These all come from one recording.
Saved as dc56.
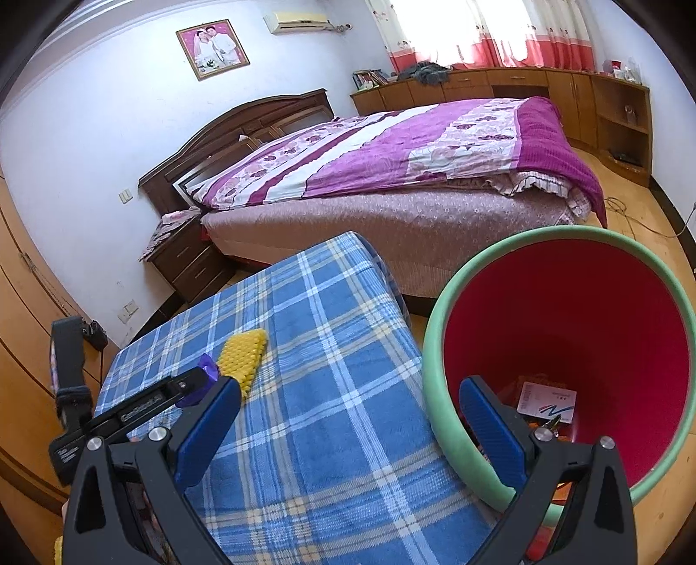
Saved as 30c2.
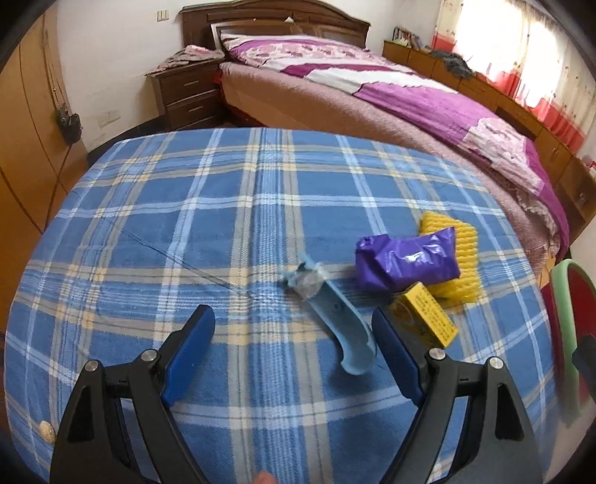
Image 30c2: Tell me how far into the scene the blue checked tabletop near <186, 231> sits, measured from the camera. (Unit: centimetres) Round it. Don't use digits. Sixteen centimetres.
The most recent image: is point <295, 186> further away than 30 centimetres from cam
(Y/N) N.
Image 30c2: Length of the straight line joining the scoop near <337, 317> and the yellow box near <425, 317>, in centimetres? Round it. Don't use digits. Five centimetres.
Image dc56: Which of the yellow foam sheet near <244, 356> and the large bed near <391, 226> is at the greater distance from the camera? The large bed.
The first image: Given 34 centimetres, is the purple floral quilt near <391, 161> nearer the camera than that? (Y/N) N.
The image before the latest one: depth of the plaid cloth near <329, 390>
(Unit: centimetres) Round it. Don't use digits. Twenty-one centimetres.
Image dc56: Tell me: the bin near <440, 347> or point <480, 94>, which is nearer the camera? The bin near <440, 347>.
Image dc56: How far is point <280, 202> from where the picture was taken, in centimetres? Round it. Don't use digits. One hundred centimetres.
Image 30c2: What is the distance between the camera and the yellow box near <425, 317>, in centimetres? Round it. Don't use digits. Ten centimetres.
